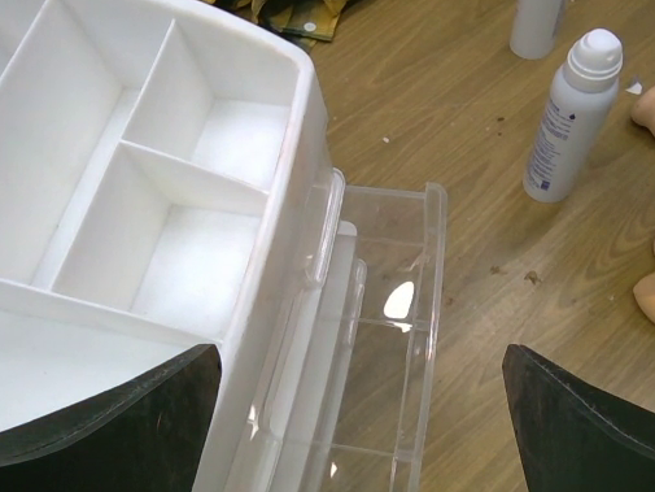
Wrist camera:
- Find the depth of the white bottle at [584, 85].
[A] 17.2 centimeters
[B] 32.2 centimeters
[C] 60.3 centimeters
- B
- Give your best guess for how wide the white bottle at [584, 85] is.
[A] 4.2 centimeters
[B] 8.5 centimeters
- A
